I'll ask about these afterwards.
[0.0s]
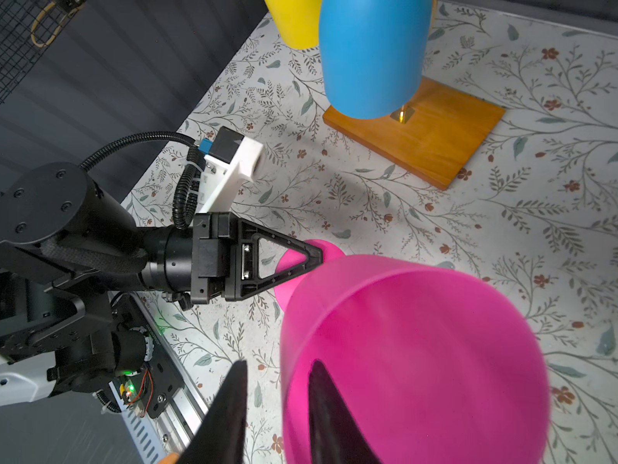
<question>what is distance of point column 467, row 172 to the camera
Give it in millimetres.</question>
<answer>377 millimeters</answer>
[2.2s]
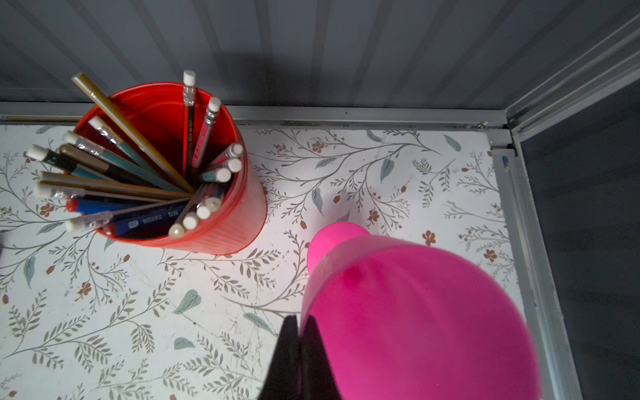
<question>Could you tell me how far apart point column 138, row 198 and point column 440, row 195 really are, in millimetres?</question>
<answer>321 millimeters</answer>
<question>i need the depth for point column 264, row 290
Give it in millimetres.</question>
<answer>270 millimeters</answer>
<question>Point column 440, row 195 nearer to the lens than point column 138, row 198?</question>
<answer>Nope</answer>
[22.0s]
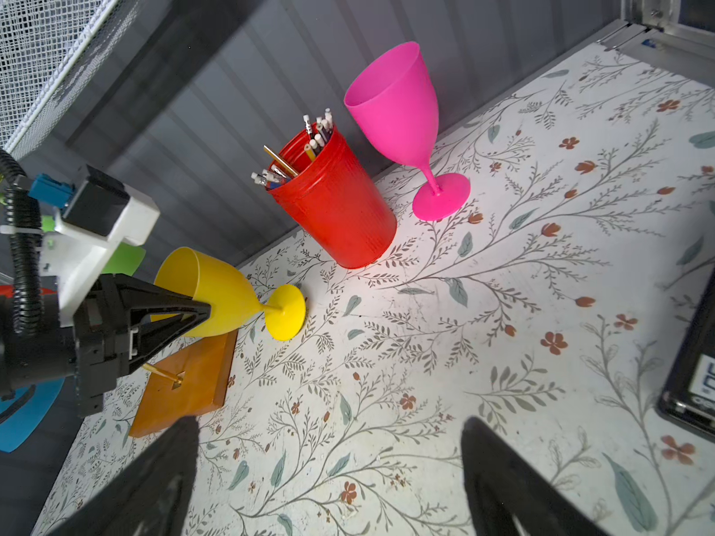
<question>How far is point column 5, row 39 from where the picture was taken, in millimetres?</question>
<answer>285 millimeters</answer>
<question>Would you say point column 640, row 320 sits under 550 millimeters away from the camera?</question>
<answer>Yep</answer>
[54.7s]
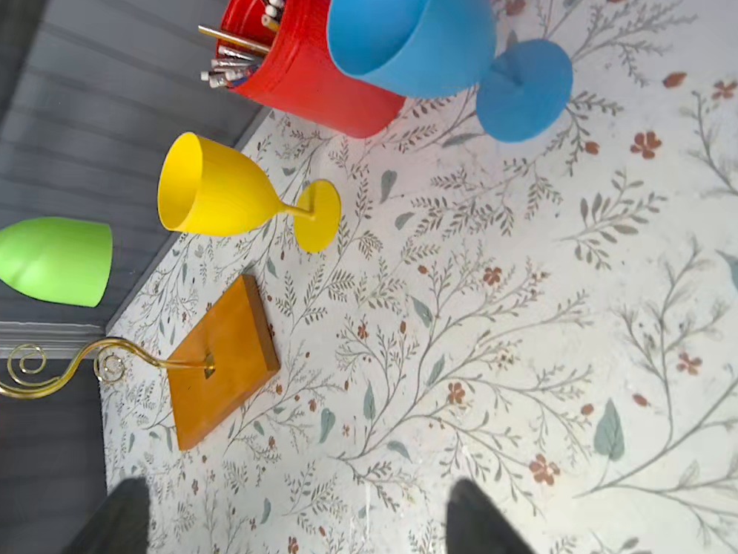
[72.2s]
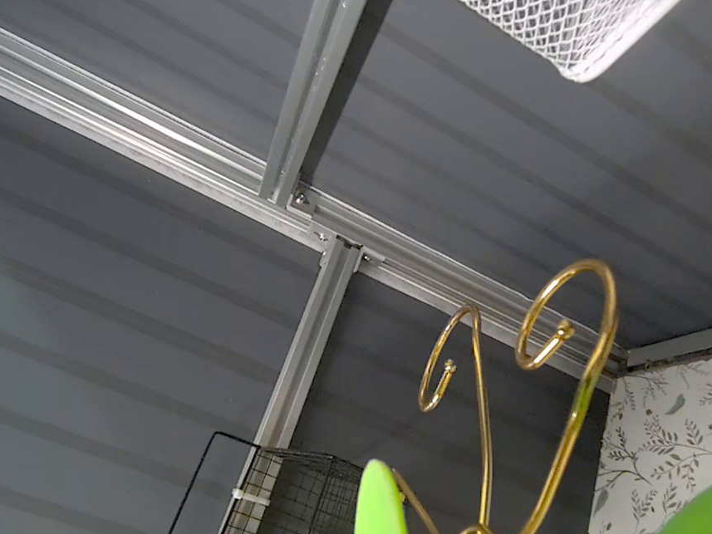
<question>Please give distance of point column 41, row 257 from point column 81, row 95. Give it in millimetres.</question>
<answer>156 millimeters</answer>
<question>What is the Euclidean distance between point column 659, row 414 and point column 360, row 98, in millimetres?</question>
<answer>435 millimeters</answer>
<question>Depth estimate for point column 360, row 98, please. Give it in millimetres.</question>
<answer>479 millimeters</answer>
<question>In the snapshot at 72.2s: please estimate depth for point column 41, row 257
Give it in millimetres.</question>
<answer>571 millimeters</answer>
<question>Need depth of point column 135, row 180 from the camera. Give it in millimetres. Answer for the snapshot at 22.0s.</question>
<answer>497 millimeters</answer>
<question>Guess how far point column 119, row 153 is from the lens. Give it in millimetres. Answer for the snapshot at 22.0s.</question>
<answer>460 millimeters</answer>
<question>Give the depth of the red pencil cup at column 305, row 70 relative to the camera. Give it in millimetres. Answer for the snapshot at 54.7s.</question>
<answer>388 millimeters</answer>
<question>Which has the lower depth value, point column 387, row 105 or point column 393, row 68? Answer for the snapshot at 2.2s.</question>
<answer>Point column 393, row 68</answer>
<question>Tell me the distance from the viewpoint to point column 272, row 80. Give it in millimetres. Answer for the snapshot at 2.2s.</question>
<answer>299 millimeters</answer>
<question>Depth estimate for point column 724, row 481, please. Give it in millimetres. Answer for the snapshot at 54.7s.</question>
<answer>307 millimeters</answer>
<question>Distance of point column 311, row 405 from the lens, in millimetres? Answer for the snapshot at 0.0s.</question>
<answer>81 millimeters</answer>
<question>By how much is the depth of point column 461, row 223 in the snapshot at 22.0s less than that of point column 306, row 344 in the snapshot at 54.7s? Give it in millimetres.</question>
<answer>173 millimeters</answer>
